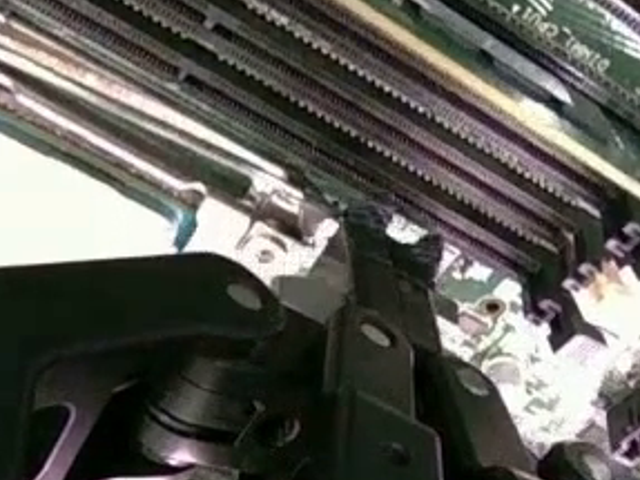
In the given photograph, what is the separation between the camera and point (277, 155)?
0.155m

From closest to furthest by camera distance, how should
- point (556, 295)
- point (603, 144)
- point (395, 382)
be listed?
1. point (395, 382)
2. point (603, 144)
3. point (556, 295)

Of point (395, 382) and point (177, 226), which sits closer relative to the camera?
point (395, 382)

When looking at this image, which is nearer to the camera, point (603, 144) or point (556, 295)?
point (603, 144)

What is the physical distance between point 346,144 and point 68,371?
7.5 centimetres

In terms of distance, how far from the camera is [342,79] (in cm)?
14.3

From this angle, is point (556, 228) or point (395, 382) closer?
point (395, 382)

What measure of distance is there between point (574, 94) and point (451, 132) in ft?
0.081

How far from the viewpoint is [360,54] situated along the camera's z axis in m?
0.140

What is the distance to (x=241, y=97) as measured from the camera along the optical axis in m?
0.146

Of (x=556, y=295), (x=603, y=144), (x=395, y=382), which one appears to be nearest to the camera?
(x=395, y=382)

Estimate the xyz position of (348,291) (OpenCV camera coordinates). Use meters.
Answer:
(0.004, 0.008, 0.137)

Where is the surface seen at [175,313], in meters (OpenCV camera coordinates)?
(-0.017, 0.009, 0.103)

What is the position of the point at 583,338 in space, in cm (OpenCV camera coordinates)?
(4.4, 1.7, 14.9)

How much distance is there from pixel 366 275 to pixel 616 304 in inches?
1.66

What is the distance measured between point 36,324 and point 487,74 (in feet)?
0.248

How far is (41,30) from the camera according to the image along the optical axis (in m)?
0.145

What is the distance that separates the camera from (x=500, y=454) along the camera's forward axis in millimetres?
108

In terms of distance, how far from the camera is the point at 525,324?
0.572ft

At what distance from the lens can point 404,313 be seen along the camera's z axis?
136 millimetres

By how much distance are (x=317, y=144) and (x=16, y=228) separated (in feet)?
0.191

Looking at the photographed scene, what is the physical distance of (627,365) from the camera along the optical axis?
0.178 meters
